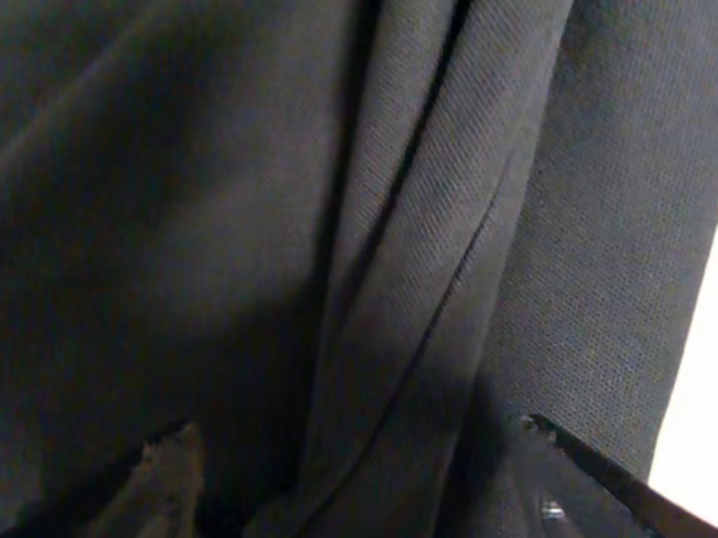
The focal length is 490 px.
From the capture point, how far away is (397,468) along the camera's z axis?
3.99 inches

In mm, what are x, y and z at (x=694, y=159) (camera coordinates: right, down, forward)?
(67, -22, 96)

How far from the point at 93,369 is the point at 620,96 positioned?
134 millimetres

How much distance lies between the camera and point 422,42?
97 mm

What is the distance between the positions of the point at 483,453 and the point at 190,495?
60 millimetres

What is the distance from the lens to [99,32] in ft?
0.368

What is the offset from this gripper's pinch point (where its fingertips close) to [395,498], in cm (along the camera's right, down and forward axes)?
(0.9, 1.4, 0.7)

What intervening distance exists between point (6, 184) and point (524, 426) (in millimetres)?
129

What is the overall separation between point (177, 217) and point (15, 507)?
91 millimetres

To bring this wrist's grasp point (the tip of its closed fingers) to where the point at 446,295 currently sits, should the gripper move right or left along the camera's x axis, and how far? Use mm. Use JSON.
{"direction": "right", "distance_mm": 19}

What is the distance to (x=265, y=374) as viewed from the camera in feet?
0.380

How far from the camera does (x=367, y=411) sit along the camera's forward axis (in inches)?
3.97

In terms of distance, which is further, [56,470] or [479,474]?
[56,470]

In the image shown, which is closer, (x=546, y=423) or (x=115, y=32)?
(x=546, y=423)

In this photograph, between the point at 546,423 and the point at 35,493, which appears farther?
the point at 35,493

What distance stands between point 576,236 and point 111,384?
11.4 centimetres

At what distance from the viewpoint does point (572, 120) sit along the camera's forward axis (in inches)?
3.91

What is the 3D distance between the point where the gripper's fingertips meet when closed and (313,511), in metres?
0.022

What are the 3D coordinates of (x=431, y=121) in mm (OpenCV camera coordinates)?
(14, -29, 96)

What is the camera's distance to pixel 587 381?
0.330 ft

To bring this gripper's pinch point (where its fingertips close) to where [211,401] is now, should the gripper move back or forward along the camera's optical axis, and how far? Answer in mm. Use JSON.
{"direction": "forward", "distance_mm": 23}

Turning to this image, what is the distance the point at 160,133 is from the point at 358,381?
7.2 centimetres

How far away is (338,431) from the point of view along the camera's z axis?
10.2cm

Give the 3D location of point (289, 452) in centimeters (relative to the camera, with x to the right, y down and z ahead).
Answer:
(-1.7, 4.4, 11.7)

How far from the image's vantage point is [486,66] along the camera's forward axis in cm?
9.3
